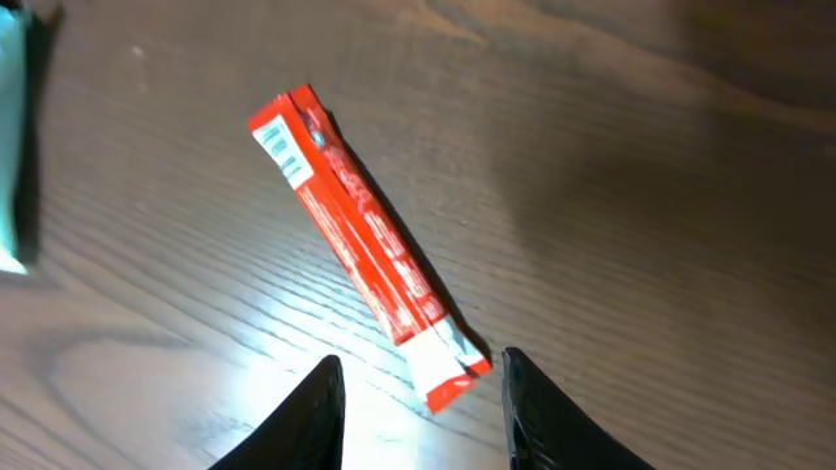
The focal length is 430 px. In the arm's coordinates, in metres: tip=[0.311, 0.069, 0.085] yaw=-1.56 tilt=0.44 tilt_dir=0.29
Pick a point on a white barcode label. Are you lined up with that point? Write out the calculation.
White barcode label: at (274, 136)
Spot straight below the gripper: (442, 310)
Offset right in the picture ≈ -0.077 m
Offset up in the picture ≈ 0.078 m
Picture right, in the arm's axes = (cos(yaw), sin(yaw)) = (cos(-1.56), sin(-1.56)) = (0.011, -1.000)
Picture up, in the arm's axes = (-sin(yaw), cos(yaw)) = (1.000, 0.011)
Move = offset right × picture right + offset up × picture up = -0.077 × (0.011, -1.000) + 0.078 × (1.000, 0.011) = (0.077, 0.078) m
Target = tip + move = (0.311, 0.069) + (0.077, 0.078) = (0.388, 0.147) m
Distance to move = √(0.077² + 0.078²) = 0.110 m
Lined up (within 0.02 m)? 0.110 ≥ 0.02, so no
